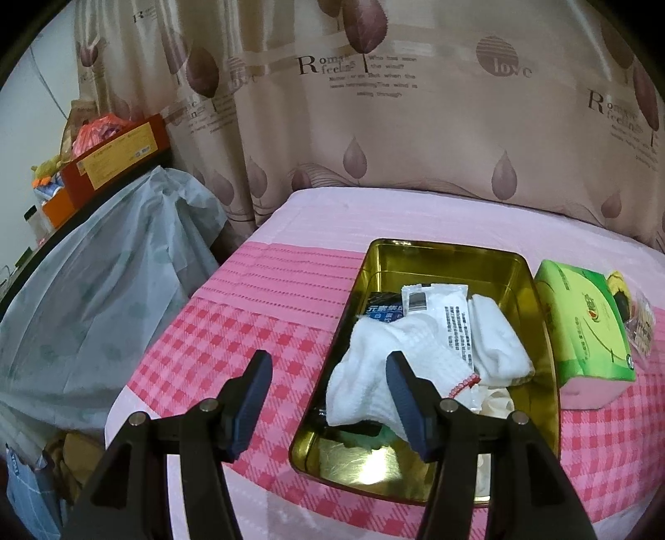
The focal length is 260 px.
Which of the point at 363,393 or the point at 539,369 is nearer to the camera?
the point at 363,393

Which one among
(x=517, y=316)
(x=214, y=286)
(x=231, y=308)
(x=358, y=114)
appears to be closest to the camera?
(x=517, y=316)

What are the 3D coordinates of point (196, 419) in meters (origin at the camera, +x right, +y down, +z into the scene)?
(-0.042, 0.043, 0.065)

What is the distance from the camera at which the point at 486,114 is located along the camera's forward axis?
28.8cm

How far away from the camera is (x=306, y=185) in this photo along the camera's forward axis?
562 mm

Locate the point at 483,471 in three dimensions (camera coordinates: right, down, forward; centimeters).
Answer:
(10.1, 12.1, 10.9)

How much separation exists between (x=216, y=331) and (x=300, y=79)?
0.472m

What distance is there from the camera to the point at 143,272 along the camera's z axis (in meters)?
0.572

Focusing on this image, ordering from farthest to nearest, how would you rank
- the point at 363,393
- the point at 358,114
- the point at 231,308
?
the point at 358,114 → the point at 231,308 → the point at 363,393

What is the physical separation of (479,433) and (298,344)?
204 millimetres

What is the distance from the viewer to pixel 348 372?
0.135 m

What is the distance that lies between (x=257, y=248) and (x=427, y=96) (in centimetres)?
38.3

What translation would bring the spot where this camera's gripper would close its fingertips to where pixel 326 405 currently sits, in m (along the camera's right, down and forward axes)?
(-0.001, 0.032, 0.001)

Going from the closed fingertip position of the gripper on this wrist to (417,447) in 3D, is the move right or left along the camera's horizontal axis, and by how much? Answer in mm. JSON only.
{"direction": "right", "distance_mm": 29}

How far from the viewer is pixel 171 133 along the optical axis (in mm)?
561

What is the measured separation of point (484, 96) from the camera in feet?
0.880

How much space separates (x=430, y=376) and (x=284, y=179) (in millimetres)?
526

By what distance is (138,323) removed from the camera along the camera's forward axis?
1.855ft

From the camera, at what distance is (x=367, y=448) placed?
15.9cm

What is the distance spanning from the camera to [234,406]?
2.97 inches

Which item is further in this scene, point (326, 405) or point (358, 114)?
point (358, 114)

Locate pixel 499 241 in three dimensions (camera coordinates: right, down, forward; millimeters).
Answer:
(250, -64, 308)

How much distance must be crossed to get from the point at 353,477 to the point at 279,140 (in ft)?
1.840

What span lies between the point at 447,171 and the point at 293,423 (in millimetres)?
448

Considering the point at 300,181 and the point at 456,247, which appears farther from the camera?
the point at 300,181

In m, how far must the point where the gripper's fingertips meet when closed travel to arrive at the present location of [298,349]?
0.119

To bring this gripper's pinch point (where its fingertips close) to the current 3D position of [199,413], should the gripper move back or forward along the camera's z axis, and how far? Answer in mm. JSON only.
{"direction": "back", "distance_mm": 62}
